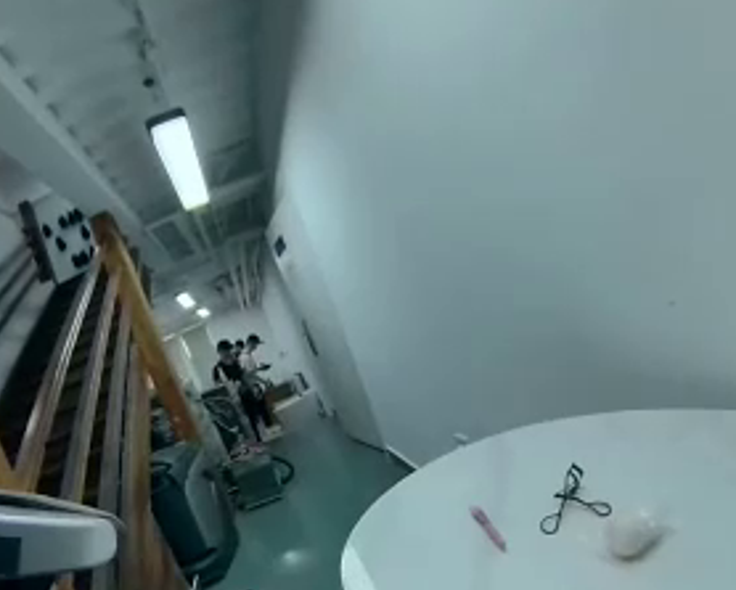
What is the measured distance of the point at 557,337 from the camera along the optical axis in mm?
928

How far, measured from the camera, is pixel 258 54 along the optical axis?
82.85 inches

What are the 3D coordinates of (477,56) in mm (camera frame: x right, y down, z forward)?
(244, -503, 852)

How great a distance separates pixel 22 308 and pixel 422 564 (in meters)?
4.407

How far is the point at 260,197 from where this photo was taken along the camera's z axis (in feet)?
11.527

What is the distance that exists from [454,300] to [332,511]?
156.7 centimetres

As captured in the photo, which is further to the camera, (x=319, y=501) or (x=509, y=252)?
(x=319, y=501)

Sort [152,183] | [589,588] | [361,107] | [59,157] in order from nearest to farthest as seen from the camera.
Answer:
[589,588]
[361,107]
[59,157]
[152,183]

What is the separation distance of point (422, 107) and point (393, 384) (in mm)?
1437

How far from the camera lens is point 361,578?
1.374 feet

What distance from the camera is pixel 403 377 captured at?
196.8 cm

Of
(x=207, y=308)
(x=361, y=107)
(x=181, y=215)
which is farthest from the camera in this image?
(x=207, y=308)

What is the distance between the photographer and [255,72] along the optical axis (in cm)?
227.1

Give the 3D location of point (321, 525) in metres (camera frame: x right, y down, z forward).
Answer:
(-0.215, 1.292, 2.016)

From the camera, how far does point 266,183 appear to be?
10.628ft

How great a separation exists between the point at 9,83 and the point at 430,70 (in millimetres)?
1519

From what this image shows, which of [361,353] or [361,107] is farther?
[361,353]

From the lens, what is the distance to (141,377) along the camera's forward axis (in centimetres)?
216.4

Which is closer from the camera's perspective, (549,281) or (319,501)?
(549,281)

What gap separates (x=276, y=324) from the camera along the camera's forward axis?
4.581m

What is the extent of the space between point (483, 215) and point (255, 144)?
8.074 ft

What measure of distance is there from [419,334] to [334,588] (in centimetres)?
114.1

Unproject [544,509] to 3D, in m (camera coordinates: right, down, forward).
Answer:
(0.238, 0.256, 0.465)
